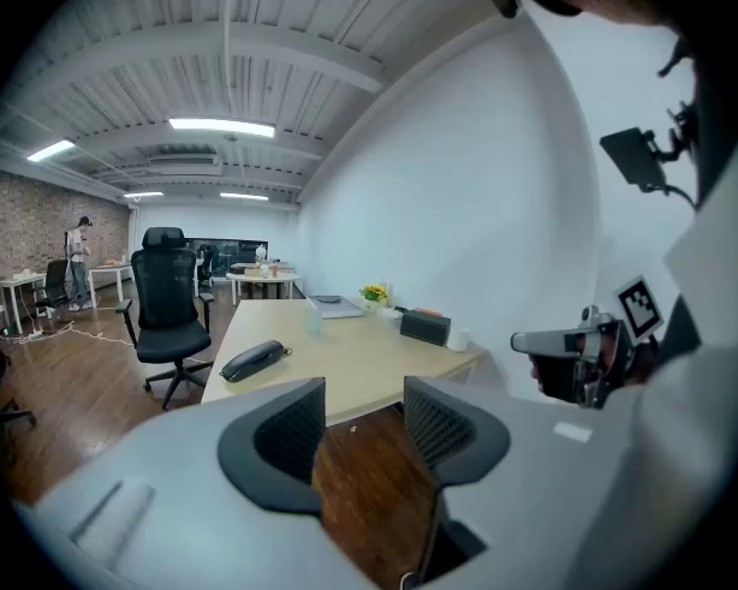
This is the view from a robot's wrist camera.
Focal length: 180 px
What's the distance to pixel (478, 369) from the camera position? Reply in plain English.
Pixel (478, 369) has a depth from the camera of 0.75 m.
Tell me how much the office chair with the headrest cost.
The photo can't show what the chair cost, so I can't tell.
Determine whether pixel (210, 315) or pixel (382, 322) is closer to the camera. Reply in plain English.
Weighing pixel (210, 315) against pixel (382, 322) for camera distance, the nearer is pixel (382, 322).
Is it the telephone at pixel (253, 358) or pixel (224, 303) that's closer to the camera? Reply in plain English.
Between pixel (224, 303) and the telephone at pixel (253, 358), the nearer to the camera turns out to be the telephone at pixel (253, 358).
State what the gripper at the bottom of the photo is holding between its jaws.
The gripper isn't holding anything; its two dark jaws are open with only the floor and desk edge visible between them.
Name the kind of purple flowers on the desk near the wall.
The flowers on the desk are yellow rather than purple, and they look like small sunflowers.
